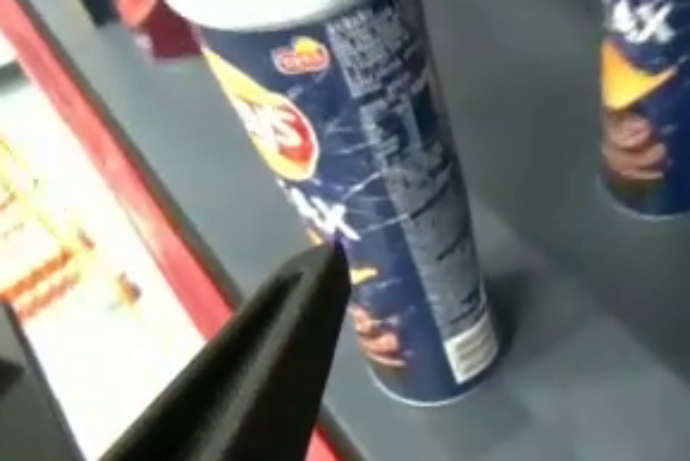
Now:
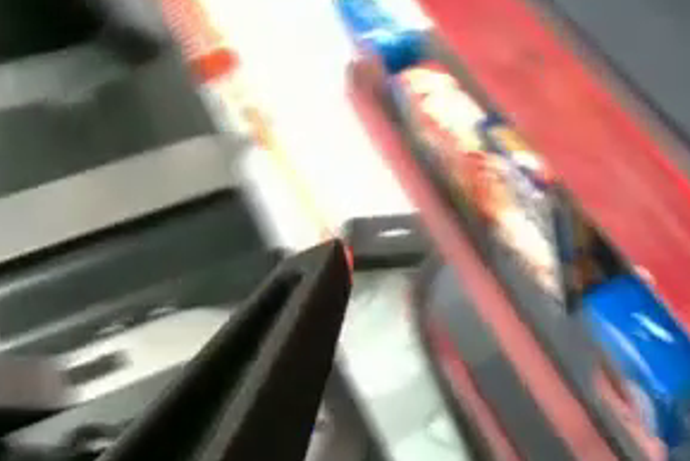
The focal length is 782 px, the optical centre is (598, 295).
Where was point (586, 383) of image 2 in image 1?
out of view
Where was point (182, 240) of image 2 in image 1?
out of view
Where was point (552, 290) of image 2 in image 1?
out of view
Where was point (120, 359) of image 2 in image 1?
out of view
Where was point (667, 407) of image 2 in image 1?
out of view
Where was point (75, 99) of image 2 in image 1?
out of view
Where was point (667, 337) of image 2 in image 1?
out of view
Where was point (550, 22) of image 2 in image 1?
out of view
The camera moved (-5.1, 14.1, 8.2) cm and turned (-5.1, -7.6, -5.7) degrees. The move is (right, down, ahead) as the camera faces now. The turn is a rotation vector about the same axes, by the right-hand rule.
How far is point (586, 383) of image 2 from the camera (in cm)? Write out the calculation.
Same point in image 1: out of view, so can't triangulate
Depth by eye ≈ 65.8 cm
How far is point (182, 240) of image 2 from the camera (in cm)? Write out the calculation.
Same point in image 1: out of view, so can't triangulate
Depth by eye ≈ 43.7 cm
